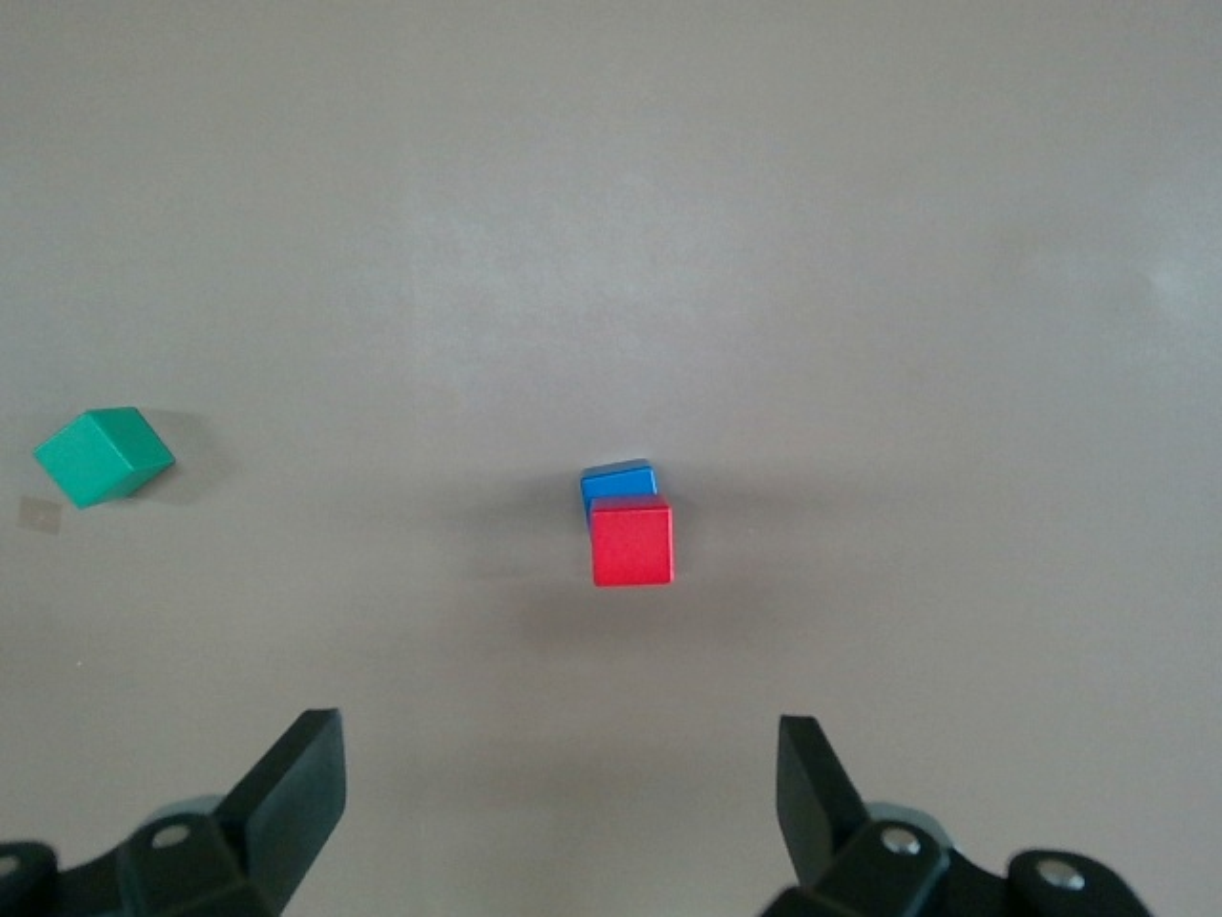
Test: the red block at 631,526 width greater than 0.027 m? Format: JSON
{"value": true}
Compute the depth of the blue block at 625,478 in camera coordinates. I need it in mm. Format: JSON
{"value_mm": 499}
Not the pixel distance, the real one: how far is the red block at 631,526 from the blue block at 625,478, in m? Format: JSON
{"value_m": 0.055}
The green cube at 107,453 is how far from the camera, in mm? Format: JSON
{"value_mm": 486}
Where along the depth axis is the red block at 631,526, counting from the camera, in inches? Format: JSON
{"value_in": 17.8}
